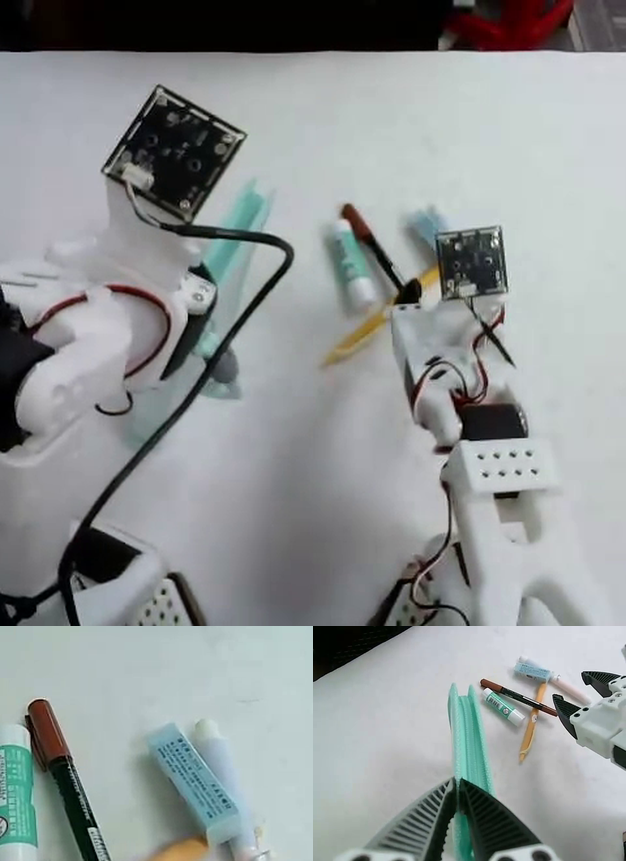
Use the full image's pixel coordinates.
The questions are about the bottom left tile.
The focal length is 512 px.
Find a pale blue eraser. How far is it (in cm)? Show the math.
Location: (194, 782)
Edges: (162, 727), (232, 838)
Size in the image = sqrt((232 - 162)^2 + (838 - 727)^2) = 131 px
Actual size ≈ 5.5 cm
Depth = focal length * actual size / size in the image = 512 * 5.5 / 131 = 21.5 cm
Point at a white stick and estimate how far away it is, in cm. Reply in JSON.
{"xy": [225, 771], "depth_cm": 21.1}
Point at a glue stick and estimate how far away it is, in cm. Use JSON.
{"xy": [12, 812], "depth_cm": 19.6}
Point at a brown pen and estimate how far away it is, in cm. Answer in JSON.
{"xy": [84, 833], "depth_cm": 19.3}
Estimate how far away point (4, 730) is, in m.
0.215
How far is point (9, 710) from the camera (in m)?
0.243
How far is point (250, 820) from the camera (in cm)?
19.8
